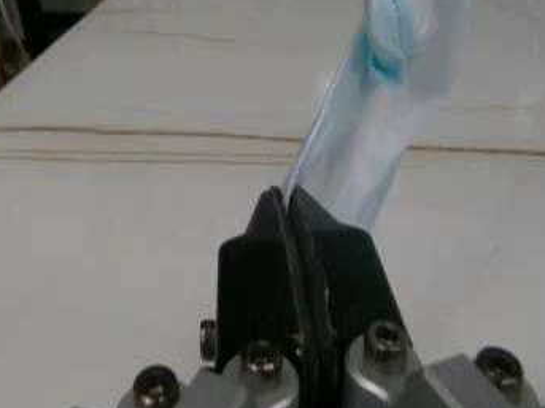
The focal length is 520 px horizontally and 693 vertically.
Operator: What's the depth to point (96, 164), in cm? Answer in a sentence.
Robot: I'd say 36.6 cm.
Operator: Find the depth of point (455, 315). (in cm) Tell me briefly.
Robot: Roughly 25.7 cm.
Operator: What's the straight distance from point (96, 164) over to point (455, 315), in cm? Tell me briefly.
Robot: Best guess: 25.1 cm.
Operator: What's the camera's distance to point (266, 362), in cm? Tell me briefly.
Robot: Somewhere near 8.7 cm.
Operator: camera to point (213, 23) distance pls
(in cm) Answer in a sentence.
Robot: I'd estimate 52.4 cm.
Operator: Which sits further from the lens, point (448, 215) or point (142, 99)? Answer in a sentence.
Robot: Point (142, 99) is the farther one.
